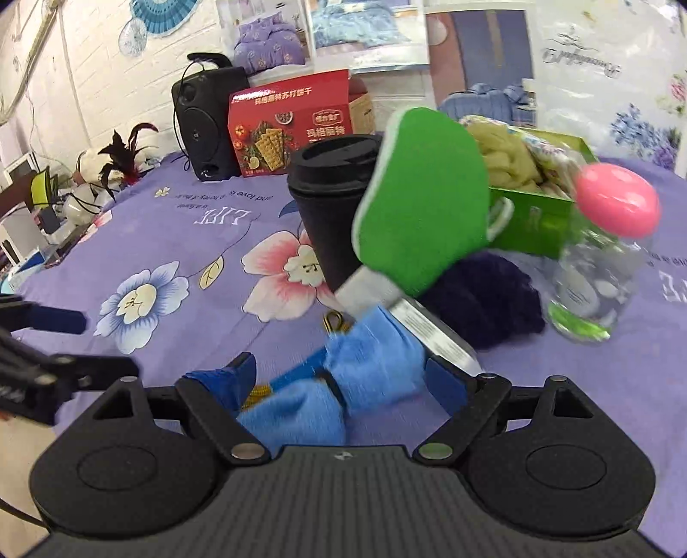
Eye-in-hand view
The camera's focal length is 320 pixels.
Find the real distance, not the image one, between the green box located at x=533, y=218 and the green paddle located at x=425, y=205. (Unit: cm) 13.9cm.
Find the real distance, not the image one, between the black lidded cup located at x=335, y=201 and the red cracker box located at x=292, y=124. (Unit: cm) 33.8cm.
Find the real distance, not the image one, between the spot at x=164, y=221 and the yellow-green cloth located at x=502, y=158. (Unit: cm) 49.8cm.
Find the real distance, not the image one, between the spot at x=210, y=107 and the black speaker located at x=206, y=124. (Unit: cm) 3.5cm.
